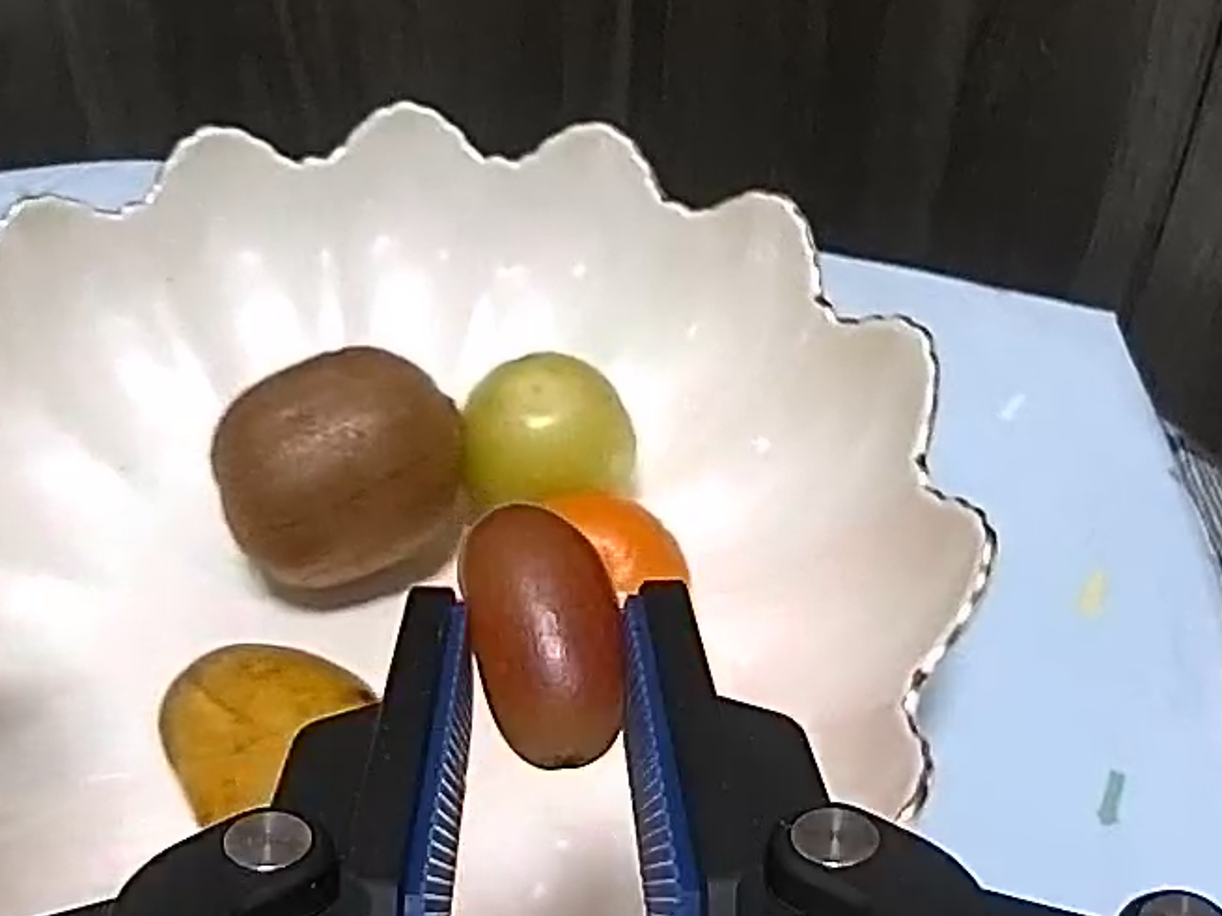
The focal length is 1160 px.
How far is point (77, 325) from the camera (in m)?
0.33
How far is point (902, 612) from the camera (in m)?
0.23
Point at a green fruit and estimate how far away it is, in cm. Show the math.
Pixel: (540, 426)
Edge pixels: (463, 435), (630, 417)
Apparent span = √((630 − 463)² + (435 − 417)²) = 168 px
Actual span ≈ 4.2 cm
Depth = focal length × actual span ÷ apparent span = 1160 × 4.2 ÷ 168 = 29.0 cm
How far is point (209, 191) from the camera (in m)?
0.35
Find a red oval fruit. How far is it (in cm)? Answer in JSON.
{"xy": [540, 610], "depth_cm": 11.7}
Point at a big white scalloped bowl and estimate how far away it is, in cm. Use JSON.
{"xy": [0, 568], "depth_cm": 28.4}
